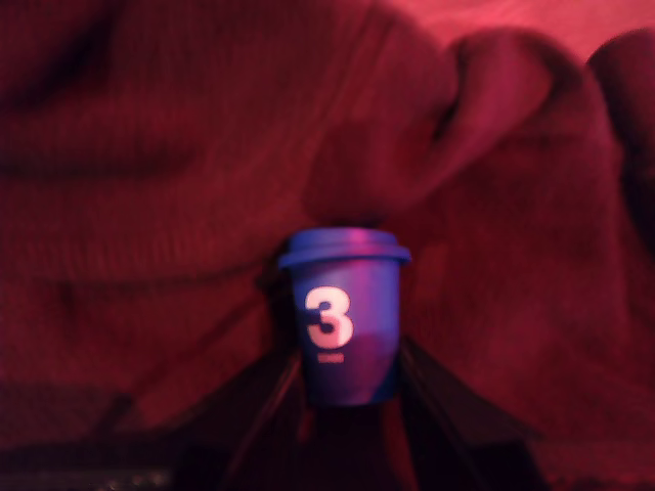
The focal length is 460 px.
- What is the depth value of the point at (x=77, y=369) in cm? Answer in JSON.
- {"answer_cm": 11.5}
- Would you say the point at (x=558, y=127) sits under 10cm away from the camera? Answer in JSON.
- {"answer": false}
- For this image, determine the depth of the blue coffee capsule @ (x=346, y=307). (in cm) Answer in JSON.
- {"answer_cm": 10.9}
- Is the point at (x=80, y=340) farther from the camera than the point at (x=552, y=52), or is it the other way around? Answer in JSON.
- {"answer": "point at (x=552, y=52)"}
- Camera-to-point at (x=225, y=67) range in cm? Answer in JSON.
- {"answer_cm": 12.7}
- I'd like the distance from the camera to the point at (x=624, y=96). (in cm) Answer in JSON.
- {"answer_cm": 17.9}
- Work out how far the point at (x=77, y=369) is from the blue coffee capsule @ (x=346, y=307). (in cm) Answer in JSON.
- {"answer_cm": 6.9}
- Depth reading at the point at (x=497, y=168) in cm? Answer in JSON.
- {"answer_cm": 16.7}
